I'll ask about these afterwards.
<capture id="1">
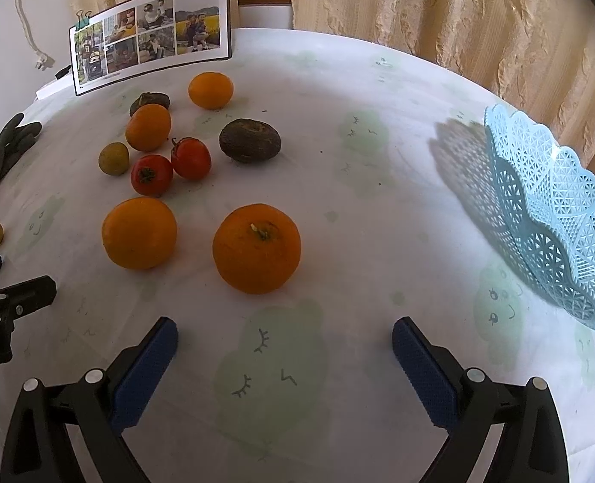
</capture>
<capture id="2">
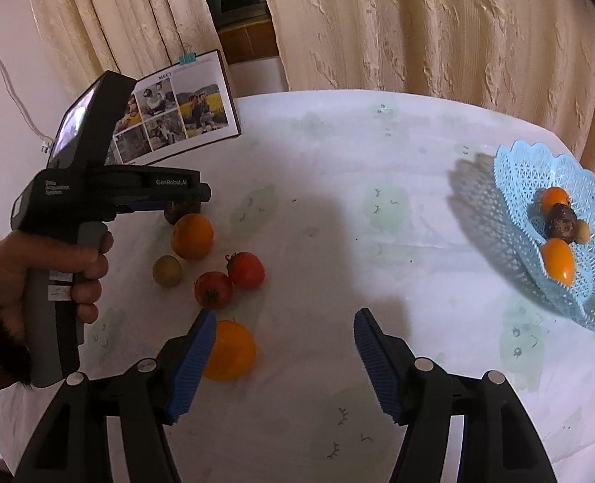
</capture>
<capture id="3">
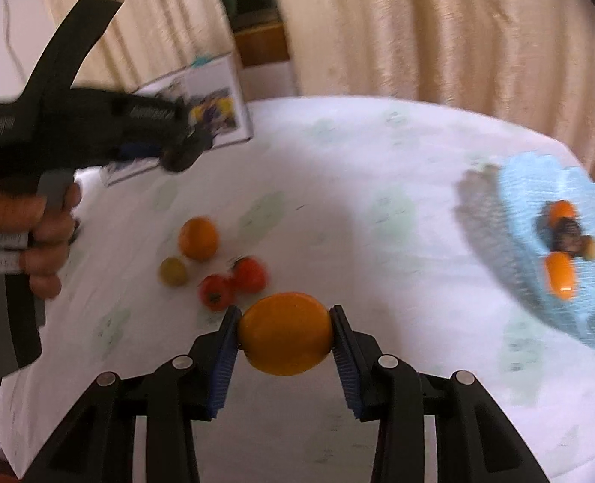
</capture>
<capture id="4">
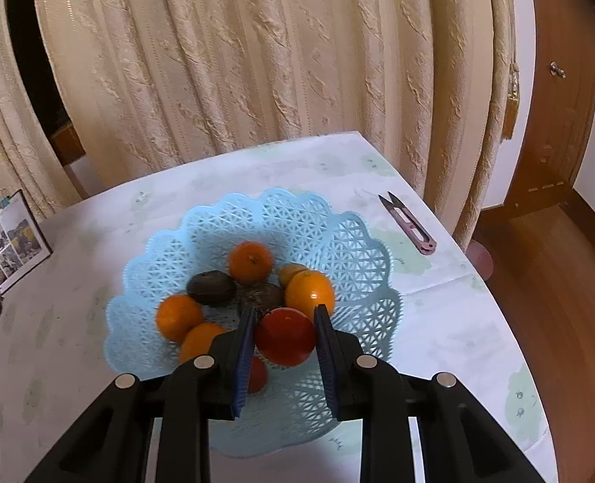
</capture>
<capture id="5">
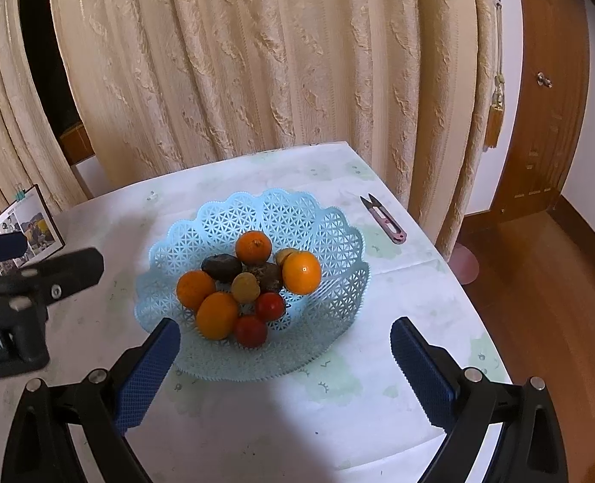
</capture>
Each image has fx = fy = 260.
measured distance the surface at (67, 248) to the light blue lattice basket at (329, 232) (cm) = 48.2
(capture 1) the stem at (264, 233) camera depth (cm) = 10.1
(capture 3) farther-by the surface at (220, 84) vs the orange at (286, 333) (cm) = 23.3
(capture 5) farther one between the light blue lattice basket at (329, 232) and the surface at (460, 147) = surface at (460, 147)
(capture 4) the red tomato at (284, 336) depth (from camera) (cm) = 10.7
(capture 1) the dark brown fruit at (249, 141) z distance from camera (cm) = 15.5
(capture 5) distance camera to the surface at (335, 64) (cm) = 58.3
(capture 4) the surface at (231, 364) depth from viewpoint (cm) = 7.7
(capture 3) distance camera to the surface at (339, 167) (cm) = 28.4
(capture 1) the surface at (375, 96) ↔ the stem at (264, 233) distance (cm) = 22.3
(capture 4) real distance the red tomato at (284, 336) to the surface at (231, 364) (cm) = 3.5
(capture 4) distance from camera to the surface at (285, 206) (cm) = 23.7
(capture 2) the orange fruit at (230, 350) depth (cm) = 13.5
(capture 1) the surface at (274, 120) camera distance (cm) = 20.0
